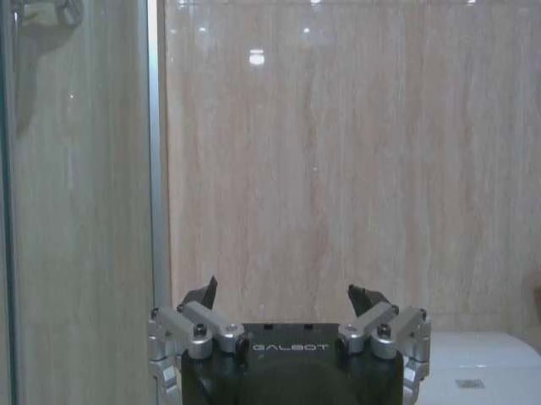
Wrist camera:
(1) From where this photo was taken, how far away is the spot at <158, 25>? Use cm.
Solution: About 63.6 centimeters.
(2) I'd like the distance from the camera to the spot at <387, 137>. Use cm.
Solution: About 67.5 centimeters.
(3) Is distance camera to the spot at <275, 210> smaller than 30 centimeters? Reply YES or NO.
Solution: NO.
